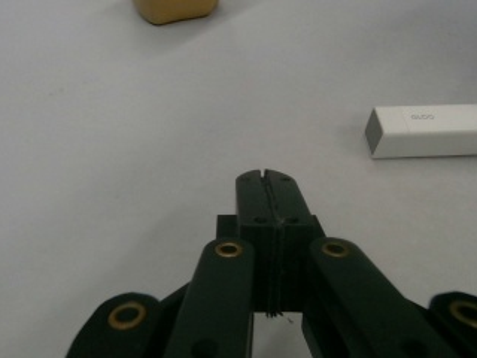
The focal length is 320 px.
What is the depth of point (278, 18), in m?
0.245
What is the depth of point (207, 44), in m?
0.226
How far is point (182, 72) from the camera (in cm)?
20.7
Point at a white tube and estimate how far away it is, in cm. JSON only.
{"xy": [453, 130], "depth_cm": 14.9}
